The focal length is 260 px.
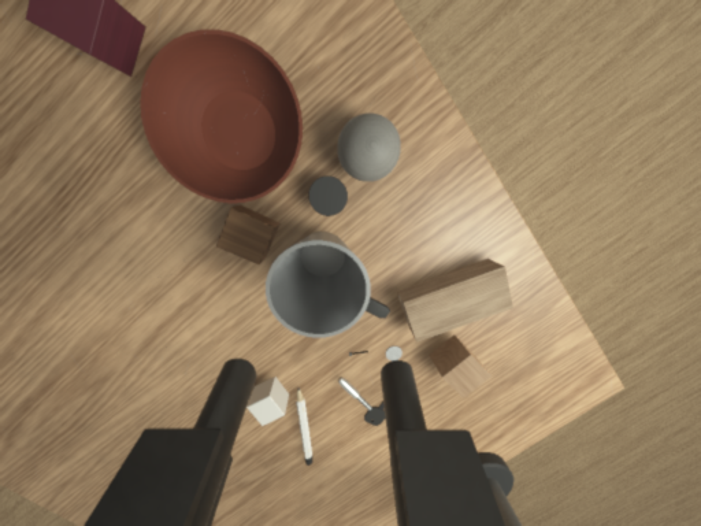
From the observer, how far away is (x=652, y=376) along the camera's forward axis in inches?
53.77

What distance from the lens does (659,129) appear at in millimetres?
1016

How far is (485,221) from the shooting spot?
29.4cm

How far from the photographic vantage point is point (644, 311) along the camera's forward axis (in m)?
1.249

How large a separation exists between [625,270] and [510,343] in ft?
4.326

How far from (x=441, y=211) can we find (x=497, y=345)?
7.66 inches

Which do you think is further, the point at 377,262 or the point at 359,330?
the point at 359,330

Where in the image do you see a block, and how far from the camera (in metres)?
[248, 234], 0.252 metres

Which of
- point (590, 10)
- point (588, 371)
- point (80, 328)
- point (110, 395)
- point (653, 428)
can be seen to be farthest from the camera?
point (653, 428)

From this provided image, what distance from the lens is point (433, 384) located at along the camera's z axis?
0.353 meters

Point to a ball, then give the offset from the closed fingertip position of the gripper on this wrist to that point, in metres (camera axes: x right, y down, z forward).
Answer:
(368, 147), offset (0.028, -0.137, 0.103)

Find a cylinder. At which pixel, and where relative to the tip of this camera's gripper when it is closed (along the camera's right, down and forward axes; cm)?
[327,196], offset (-0.9, -10.8, 14.3)

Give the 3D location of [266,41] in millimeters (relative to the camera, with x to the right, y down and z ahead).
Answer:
(-74, -196, 234)

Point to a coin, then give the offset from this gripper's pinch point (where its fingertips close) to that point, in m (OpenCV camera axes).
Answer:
[393,352], offset (0.067, 0.068, 0.223)

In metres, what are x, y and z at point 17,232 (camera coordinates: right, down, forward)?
(-0.333, -0.031, 0.265)

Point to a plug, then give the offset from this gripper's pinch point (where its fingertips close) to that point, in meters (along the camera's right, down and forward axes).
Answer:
(377,308), offset (0.044, 0.009, 0.198)

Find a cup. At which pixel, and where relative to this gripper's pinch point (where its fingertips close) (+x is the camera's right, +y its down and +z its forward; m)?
[318, 286], offset (-0.020, -0.020, 0.163)

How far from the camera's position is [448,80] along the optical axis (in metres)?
0.920

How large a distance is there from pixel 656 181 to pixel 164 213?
65.47 inches

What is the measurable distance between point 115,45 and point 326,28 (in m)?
0.170

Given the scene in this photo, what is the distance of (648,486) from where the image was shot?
5.302 feet

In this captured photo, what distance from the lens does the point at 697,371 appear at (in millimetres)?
1379

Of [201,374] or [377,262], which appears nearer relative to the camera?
[377,262]
